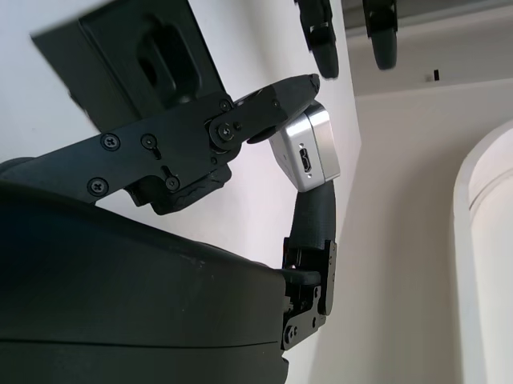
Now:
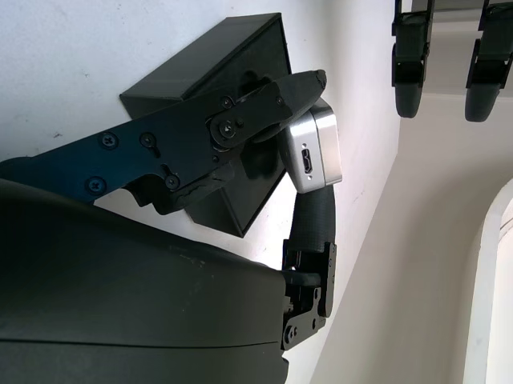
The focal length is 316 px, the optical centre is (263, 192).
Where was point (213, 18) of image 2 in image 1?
out of view
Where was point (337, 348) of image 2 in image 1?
[326, 330]
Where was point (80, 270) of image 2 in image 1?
on the gripper
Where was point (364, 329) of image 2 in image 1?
[350, 307]
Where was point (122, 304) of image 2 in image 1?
on the gripper
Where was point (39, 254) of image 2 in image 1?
on the gripper
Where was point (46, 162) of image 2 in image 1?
on the gripper
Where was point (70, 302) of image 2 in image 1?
on the gripper
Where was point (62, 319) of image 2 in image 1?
on the gripper
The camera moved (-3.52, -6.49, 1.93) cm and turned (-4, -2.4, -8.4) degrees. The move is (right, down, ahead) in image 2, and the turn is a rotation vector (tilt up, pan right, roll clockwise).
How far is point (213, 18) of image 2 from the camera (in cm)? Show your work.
Match in image 1: out of view, so can't triangulate
Estimated depth ≈ 17.8 cm
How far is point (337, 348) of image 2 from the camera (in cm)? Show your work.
Match in image 1: (326, 330)
Lens distortion: small
With the camera's turn undone = (326, 330) rotated by (4, 2.4, 8.4) degrees = (319, 314)
Disparity in y = 314 - 348 = -34 px
Pixels from centre = 314 - 192 = 122 px
Depth = (focal length · move down - pixels from centre · move ahead) / disparity = (316 · (-6.49) - 122 · 1.93) / (-34) = (-2050.84 - 235.46) / (-34) = -2286.3 / (-34) = 67.2 cm
